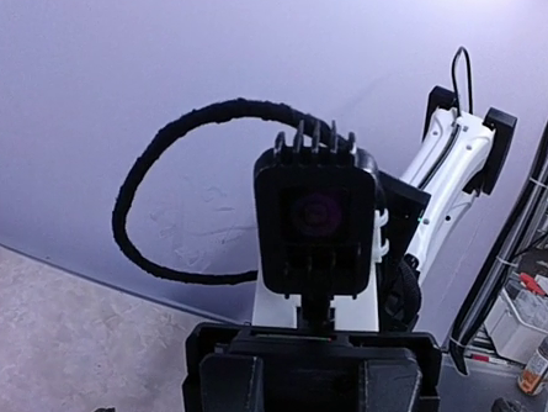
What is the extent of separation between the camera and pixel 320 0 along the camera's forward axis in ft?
1.854

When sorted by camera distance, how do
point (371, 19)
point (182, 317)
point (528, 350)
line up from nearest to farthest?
point (371, 19)
point (182, 317)
point (528, 350)

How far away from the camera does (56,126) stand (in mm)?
650

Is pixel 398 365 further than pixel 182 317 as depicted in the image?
No

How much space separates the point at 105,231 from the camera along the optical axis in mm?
708

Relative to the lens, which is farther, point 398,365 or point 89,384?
point 89,384

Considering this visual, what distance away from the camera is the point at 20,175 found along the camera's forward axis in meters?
0.682

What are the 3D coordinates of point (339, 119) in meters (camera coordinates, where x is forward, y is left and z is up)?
(0.623, -0.094, 0.127)

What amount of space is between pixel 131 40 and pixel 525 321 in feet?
2.793

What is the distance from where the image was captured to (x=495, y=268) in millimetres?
668

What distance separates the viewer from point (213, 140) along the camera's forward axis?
646mm

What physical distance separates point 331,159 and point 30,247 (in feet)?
2.563

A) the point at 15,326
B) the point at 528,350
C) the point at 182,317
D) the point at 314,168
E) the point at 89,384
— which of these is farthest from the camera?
the point at 528,350

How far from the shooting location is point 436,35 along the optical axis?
0.569 m

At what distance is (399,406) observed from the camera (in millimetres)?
118

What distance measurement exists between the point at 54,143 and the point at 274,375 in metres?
0.653

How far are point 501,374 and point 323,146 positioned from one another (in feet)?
2.601

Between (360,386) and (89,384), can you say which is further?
(89,384)

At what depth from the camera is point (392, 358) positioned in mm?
138

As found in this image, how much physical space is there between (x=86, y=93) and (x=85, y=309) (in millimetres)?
328

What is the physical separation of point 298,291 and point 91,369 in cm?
45.2

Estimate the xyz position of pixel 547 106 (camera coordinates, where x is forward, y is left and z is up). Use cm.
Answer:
(58.9, -43.4, 16.3)

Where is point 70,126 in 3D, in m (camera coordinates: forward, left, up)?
(0.649, 0.331, 0.130)
